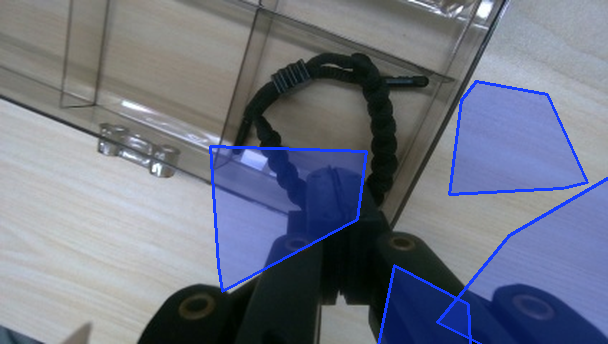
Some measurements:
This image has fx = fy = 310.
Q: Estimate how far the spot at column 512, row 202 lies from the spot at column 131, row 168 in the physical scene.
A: 176 millimetres
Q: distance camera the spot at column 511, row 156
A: 127 millimetres
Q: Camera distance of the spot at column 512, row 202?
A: 131 millimetres
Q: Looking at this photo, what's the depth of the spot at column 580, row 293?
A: 135 millimetres
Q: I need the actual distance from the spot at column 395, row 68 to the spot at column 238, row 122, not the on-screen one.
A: 70 millimetres
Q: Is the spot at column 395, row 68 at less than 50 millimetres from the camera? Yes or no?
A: No
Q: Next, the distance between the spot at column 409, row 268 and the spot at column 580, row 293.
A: 128 millimetres
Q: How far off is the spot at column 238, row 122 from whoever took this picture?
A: 140 millimetres
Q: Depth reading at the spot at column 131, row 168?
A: 154 millimetres
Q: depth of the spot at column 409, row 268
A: 62 millimetres
